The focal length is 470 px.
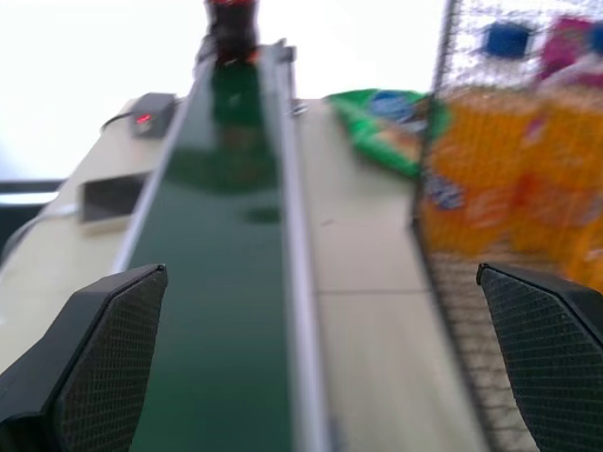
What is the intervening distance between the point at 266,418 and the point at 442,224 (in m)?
0.22

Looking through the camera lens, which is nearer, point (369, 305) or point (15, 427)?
point (15, 427)

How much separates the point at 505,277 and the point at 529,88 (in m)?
0.24

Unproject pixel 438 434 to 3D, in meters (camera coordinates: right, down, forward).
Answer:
(0.070, 0.107, 0.237)

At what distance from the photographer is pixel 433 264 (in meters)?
0.35

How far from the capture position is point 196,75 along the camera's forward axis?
502 mm

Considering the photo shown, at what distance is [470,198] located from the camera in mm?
321

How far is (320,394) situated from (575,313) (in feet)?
0.36

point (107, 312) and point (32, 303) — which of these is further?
point (32, 303)

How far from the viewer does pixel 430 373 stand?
268 millimetres

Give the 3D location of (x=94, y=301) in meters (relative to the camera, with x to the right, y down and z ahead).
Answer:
(-0.033, 0.012, 0.073)

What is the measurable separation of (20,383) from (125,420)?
2.1cm

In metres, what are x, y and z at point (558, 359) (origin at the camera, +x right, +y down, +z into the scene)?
(0.042, 0.022, 0.076)

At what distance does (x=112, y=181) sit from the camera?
0.44m

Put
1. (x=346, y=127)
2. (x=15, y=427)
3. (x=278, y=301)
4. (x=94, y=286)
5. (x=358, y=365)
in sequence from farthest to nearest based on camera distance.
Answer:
(x=346, y=127)
(x=358, y=365)
(x=278, y=301)
(x=94, y=286)
(x=15, y=427)

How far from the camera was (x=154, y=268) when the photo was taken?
0.315ft

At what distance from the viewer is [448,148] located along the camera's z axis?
312mm

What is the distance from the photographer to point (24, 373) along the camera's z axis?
60mm

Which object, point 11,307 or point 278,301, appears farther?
point 11,307

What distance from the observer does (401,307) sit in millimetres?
314

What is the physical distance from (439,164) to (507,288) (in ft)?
0.78

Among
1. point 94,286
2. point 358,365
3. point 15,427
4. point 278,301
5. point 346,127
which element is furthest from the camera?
point 346,127

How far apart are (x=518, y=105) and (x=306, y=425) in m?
0.23
